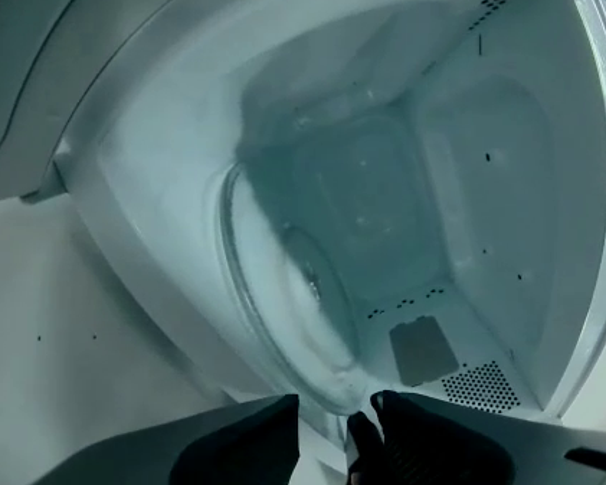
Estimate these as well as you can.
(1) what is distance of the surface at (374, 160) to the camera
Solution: Depth: 0.283 m.
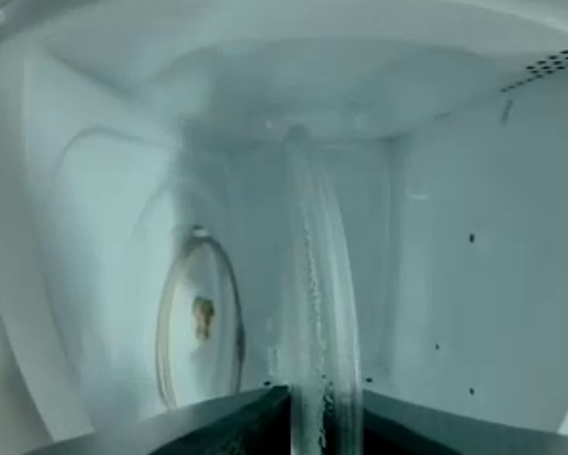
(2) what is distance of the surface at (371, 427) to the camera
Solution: Depth: 0.071 m.
